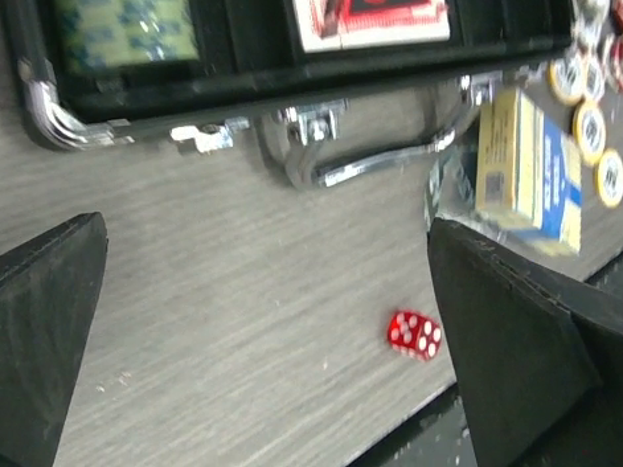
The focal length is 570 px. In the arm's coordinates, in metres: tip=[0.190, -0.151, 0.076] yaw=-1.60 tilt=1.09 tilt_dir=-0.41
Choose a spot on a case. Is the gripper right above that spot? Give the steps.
Case: at (257, 77)
Spot straight below the gripper: (152, 220)
Gap right in the image ≈ 0.020 m
Gap up in the image ≈ 0.049 m
Image right, in the arm's axes = (cos(yaw), sin(yaw)) = (cos(-1.60), sin(-1.60)) = (-0.029, -1.000)
Image up, in the arm's axes = (-sin(yaw), cos(yaw)) = (1.000, -0.029)
Move = gap right · image right + gap up · image up = 0.020 · (-0.029, -1.000) + 0.049 · (1.000, -0.029) = (0.048, -0.021) m
Goal = tip + move = (0.190, -0.151) + (0.048, -0.021) = (0.238, -0.172) m
Length of the move = √(0.048² + (-0.021)²) = 0.052 m
Lined up (within 0.02 m)? 0.052 ≥ 0.02, so no
